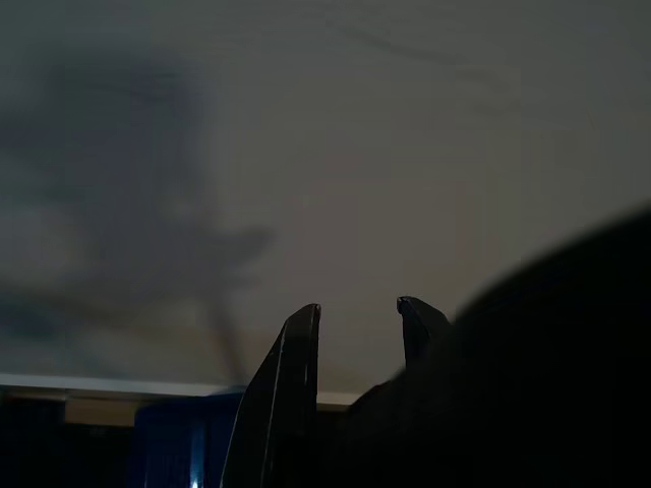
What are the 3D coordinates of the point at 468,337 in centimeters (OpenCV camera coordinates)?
(3.1, 2.1, 8.8)

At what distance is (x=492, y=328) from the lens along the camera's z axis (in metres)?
0.083

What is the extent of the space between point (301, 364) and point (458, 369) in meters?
0.033

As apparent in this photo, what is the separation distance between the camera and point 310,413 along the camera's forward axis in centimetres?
7.7

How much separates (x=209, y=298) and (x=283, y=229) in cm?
9.7

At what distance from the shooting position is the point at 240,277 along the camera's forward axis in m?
0.320

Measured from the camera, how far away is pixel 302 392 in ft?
0.260

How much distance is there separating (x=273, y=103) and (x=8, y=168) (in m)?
0.160

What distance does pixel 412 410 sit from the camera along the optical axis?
0.085 meters

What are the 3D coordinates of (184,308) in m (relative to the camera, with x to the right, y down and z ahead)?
(-0.118, 0.057, 0.344)

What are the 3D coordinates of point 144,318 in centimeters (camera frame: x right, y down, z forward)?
(-15.5, 6.7, 35.2)

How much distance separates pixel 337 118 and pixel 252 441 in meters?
0.219

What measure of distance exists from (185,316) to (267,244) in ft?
0.371

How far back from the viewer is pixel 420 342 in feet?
0.336

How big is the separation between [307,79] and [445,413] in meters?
0.214

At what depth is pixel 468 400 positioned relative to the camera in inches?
3.14

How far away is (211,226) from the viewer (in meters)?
0.282

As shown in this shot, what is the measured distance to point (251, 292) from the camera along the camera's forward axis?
0.334 metres
